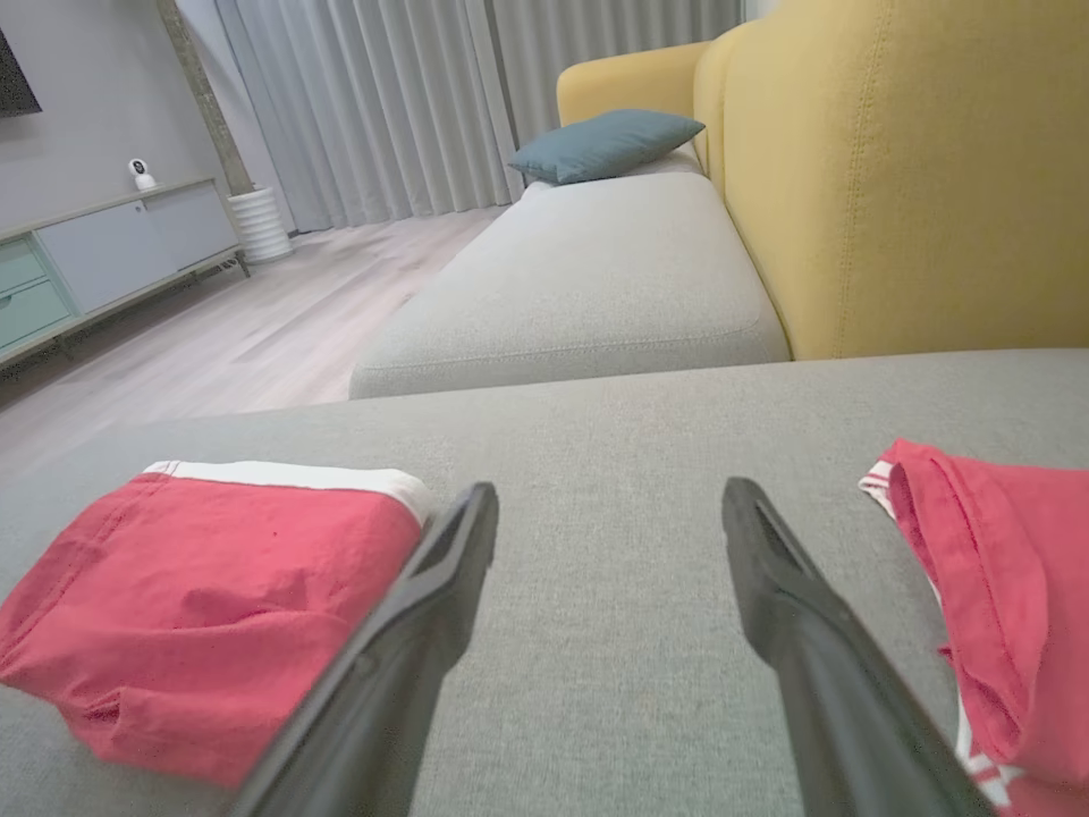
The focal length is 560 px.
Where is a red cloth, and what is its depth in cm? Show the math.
Position in the image: (185, 608)
Edge pixels: (81, 740), (290, 466)
Size in pixels = √((290 − 81)² + (740 − 466)²) = 345 px
Physical size ≈ 14.9 cm
Distance = focal length × physical size / size in pixels = 560 × 14.9 / 345 = 24.2 cm
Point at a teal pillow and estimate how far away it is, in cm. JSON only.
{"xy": [604, 145], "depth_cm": 157.7}
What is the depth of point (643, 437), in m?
0.376
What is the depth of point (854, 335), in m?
0.564
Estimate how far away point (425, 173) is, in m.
3.596
